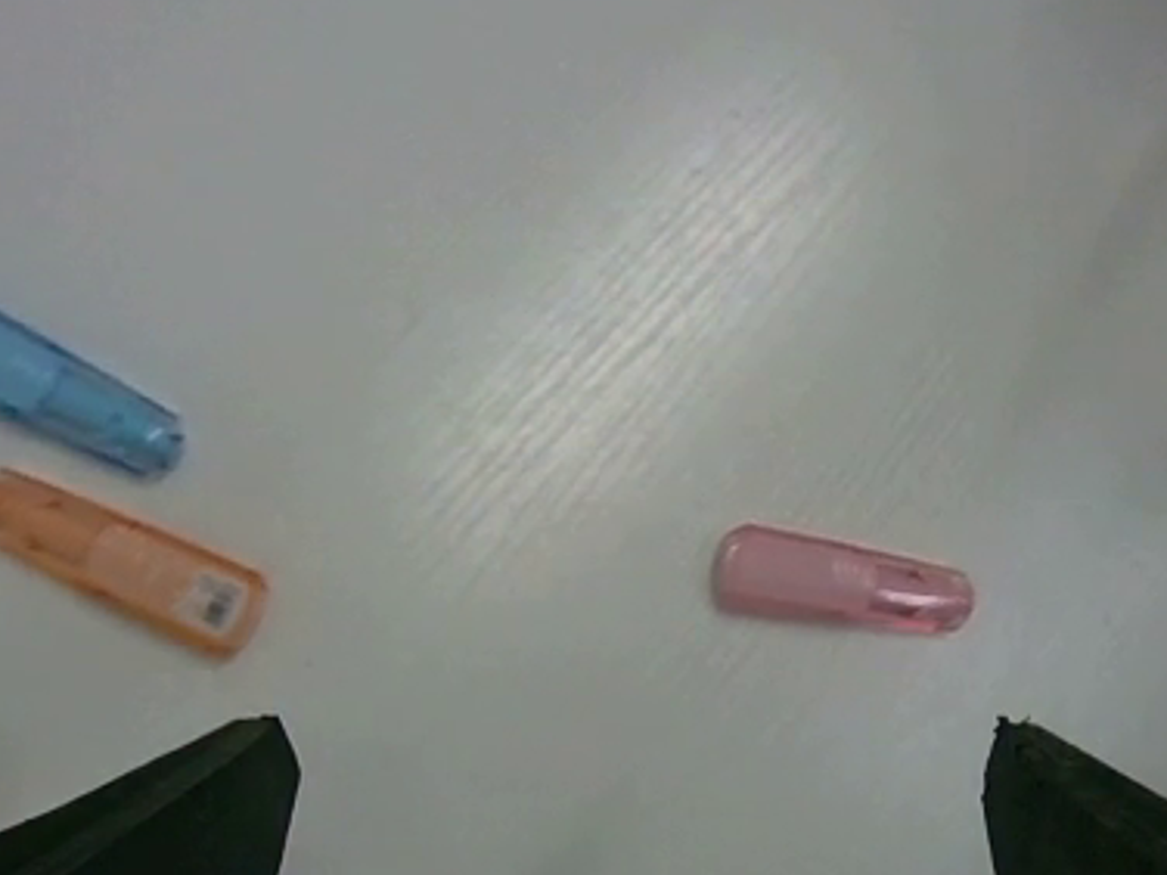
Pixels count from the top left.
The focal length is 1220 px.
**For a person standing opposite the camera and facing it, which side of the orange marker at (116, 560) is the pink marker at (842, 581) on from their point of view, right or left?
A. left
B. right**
A

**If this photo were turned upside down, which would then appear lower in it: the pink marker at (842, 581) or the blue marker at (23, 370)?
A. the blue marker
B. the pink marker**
A

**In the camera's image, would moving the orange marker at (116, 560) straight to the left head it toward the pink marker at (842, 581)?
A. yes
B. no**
B

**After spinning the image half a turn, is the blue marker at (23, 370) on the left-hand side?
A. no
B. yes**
A

